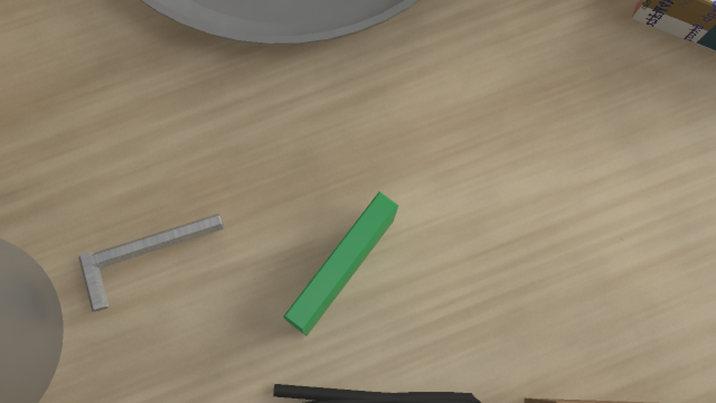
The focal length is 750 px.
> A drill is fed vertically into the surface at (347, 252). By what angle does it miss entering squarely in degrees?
0 deg
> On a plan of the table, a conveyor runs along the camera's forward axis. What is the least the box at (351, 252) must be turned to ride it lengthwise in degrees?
32 deg
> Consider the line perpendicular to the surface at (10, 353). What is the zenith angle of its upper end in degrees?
89 deg
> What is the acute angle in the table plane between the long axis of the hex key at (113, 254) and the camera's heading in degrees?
67 deg
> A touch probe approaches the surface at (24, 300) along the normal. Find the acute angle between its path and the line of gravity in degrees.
89 deg
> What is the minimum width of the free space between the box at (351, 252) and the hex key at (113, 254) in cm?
4.9 cm
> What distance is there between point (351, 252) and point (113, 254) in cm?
10.9 cm
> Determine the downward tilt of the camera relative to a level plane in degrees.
77 deg
